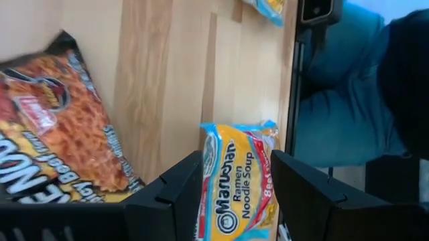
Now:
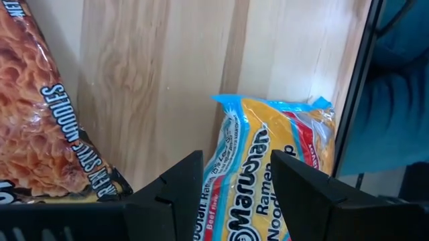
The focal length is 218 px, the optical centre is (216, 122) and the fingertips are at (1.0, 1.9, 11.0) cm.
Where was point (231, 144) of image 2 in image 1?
[212, 153]
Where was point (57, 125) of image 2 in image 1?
[111, 148]
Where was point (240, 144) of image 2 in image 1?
[218, 154]
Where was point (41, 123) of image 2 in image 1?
[104, 147]
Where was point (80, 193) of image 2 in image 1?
[124, 190]
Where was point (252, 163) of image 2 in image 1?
[227, 167]
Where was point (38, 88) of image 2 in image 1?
[102, 127]
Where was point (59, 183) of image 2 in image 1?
[114, 183]
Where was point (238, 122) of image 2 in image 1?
[215, 139]
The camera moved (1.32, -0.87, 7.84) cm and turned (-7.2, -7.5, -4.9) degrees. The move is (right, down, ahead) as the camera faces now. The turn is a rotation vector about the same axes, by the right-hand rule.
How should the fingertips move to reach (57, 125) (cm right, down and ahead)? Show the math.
Same point in image 1: (111, 148)
Lens distortion: small
With the camera's turn undone = (111, 148) rotated by (7.2, 7.5, 4.9) degrees = (144, 112)
Shift in x = 144 - 57 = 87 px
Pixels from centre = 144 - 216 = -72 px
Depth = (focal length · move right - pixels from centre · move ahead) / shift = (218 · 1.32 - (-72) · 7.84) / 87 = (287.76 - (-564.48)) / 87 = 852.24 / 87 = 9.8 cm
Right of the camera ≈ -7.3 cm
Down from the camera ≈ 0.1 cm
From the fingertips = (right, down, depth) - fingertips = (-7.3, 0.1, 9.8) - (1.0, 1.9, 11.0) = (-8.3, -1.8, -1.2) cm
Between the fingers? no
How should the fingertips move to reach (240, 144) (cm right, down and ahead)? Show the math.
Same point in image 1: (218, 154)
Lens distortion: small
With the camera's turn undone = (218, 154) rotated by (7.2, 7.5, 4.9) degrees = (245, 128)
Shift in y = 128 - 144 = -16 px
Pixels from centre = 128 - 122 = 6 px
Depth = (focal length · move down - pixels from centre · move ahead) / shift = (218 · (-0.87) - 6 · 7.84) / (-16) = (-189.66 - 47.04) / (-16) = -236.7 / (-16) = 14.8 cm
Right of the camera = (x - centre x) · depth / focal length = (240 - 216) · 14.8 / 218 = 1.6 cm
Down from the camera = (y - centre y) · depth / focal length = (144 - 122) · 14.8 / 218 = 1.5 cm
From the fingertips = (right, down, depth) - fingertips = (1.6, 1.5, 14.8) - (1.0, 1.9, 11.0) = (0.6, -0.4, 3.8) cm
Between the fingers? no
